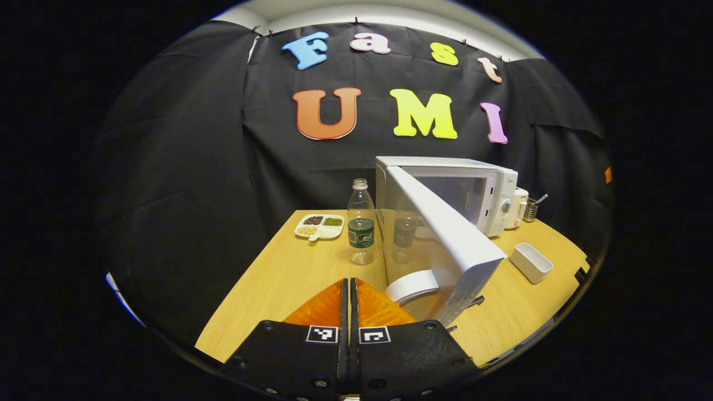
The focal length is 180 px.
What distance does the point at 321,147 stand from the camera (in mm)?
722

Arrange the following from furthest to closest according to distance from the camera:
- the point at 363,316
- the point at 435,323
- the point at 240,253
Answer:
the point at 240,253 > the point at 363,316 > the point at 435,323

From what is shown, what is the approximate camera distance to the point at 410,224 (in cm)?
18.7

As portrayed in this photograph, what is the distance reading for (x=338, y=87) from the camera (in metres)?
0.651

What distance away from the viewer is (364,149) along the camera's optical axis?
74.2cm

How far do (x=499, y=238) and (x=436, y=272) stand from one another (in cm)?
53.1

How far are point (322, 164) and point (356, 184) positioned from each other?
437 millimetres

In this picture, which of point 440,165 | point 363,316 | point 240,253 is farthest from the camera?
point 240,253

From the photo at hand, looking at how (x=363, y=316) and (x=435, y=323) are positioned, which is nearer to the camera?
(x=435, y=323)

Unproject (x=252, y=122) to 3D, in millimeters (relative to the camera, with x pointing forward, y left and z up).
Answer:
(639, 471, 427)

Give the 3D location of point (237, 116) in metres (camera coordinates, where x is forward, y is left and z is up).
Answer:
(0.568, 0.519, 0.438)

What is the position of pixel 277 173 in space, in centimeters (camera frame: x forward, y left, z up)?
(74.0, 35.0, 15.6)

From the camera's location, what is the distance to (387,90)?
67.2cm

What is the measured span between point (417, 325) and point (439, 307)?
0.148ft

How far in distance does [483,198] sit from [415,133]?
19.65 inches

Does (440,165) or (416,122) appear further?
(416,122)

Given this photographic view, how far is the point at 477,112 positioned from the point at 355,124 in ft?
2.265

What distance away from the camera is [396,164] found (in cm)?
38.8

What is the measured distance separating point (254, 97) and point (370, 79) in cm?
56.1

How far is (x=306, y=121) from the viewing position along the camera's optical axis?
685 millimetres

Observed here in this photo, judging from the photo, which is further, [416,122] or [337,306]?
[416,122]

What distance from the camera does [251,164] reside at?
69.2cm

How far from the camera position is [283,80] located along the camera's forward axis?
600mm
